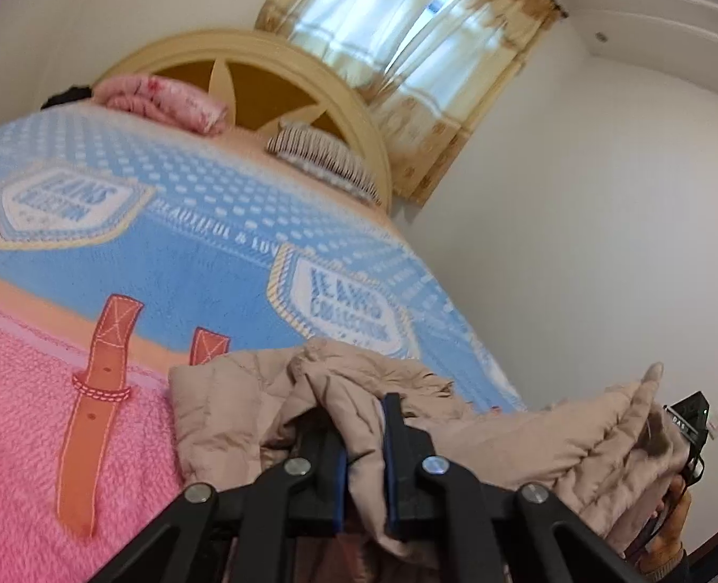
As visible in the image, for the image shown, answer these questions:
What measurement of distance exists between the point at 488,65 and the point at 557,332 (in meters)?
1.621

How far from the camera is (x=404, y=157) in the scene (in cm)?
181.4

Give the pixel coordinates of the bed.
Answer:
[14, 436]

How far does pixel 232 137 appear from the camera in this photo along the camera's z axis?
123.4cm

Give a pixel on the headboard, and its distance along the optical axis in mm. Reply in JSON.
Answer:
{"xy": [280, 85], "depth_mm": 1389}

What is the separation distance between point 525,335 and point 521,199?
0.863 metres

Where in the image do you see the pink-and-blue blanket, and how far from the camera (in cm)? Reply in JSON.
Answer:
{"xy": [189, 276], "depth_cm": 40.2}

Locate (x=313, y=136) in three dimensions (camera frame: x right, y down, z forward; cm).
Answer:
(-22.1, -75.7, 144.7)

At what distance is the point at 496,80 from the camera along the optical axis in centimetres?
159.1

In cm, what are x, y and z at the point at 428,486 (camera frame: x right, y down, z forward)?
(1.6, 4.5, 6.5)

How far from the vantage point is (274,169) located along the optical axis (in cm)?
114.5

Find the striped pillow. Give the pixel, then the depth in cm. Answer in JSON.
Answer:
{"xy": [322, 160], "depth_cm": 143.9}

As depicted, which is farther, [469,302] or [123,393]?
[469,302]

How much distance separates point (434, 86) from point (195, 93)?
1.296 metres

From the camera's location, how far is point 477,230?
2.098 meters

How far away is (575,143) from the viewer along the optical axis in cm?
153.1

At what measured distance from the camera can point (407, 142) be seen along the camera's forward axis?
176.5 cm

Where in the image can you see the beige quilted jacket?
(248, 399)

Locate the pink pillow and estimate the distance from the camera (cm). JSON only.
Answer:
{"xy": [163, 101], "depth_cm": 87.2}

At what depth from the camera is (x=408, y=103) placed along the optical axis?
164.0cm

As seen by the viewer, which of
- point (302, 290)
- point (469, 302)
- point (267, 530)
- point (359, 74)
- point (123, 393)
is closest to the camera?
point (267, 530)

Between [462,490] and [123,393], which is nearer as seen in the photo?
[462,490]

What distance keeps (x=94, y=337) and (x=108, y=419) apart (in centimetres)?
9.4
